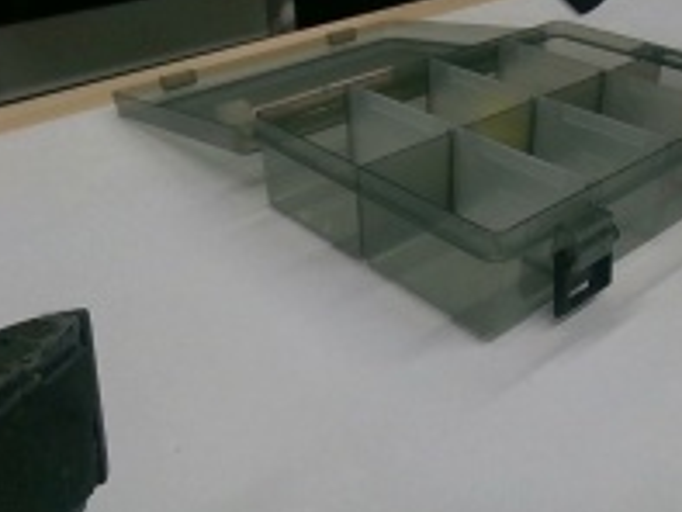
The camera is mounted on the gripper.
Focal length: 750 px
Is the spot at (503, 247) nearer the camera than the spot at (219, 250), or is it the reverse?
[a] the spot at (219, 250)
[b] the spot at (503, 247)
[b] the spot at (503, 247)
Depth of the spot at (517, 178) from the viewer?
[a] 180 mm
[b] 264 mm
[b] 264 mm
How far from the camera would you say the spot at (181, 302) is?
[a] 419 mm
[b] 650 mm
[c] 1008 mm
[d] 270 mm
[d] 270 mm
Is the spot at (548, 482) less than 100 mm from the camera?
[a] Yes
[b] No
[b] No
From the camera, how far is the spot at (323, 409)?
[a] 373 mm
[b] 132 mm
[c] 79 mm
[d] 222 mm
[d] 222 mm
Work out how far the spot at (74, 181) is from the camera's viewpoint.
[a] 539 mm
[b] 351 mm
[b] 351 mm
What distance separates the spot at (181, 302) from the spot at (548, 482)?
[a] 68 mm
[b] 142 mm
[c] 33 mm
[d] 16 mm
[b] 142 mm
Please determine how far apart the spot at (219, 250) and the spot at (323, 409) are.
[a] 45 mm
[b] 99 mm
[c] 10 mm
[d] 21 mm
[b] 99 mm
